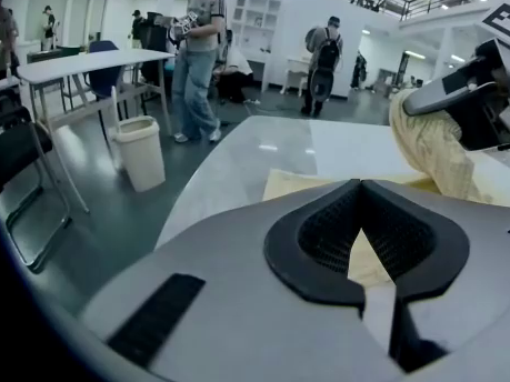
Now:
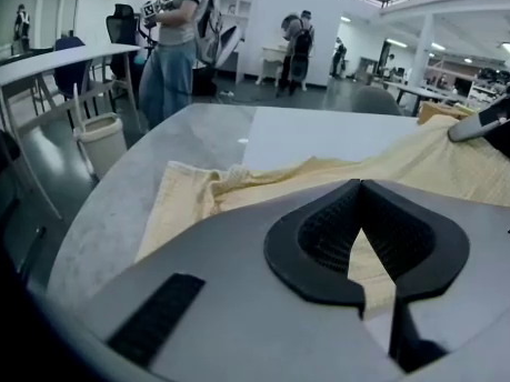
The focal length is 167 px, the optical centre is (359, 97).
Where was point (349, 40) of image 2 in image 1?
[369, 52]
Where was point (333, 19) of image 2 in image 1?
[355, 32]
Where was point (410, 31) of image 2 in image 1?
[429, 43]
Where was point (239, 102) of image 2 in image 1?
[265, 110]
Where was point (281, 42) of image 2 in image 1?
[305, 54]
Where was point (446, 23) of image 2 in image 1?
[464, 36]
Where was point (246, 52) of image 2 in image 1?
[271, 63]
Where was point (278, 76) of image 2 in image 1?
[302, 86]
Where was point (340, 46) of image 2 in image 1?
[361, 58]
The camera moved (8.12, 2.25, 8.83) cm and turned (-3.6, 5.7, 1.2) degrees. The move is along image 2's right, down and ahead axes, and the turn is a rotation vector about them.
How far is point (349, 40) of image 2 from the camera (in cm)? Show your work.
Match in image 1: (369, 52)
Lens distortion: small
Corrected for the turn = (369, 52) rotated by (3.6, -5.7, -1.2) degrees = (351, 41)
Parallax in x = 351 - 349 = 2 px, too small to triangulate
Estimated depth ≈ 634.8 cm
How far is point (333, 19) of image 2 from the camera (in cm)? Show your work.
Match in image 1: (355, 32)
Lens distortion: too large to triangulate
Estimated depth ≈ 374.4 cm
